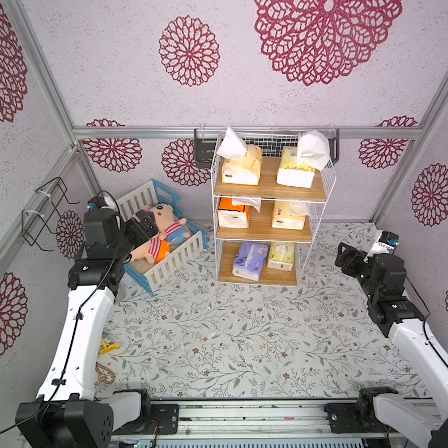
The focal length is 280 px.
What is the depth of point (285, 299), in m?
0.997
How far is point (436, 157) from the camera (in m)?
0.921
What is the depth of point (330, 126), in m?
0.939
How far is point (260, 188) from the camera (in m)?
0.749
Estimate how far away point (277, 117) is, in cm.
93.6
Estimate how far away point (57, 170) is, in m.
0.876
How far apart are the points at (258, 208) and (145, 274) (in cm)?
44.4
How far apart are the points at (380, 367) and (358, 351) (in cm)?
7.3
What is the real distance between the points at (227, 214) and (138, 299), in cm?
46.5
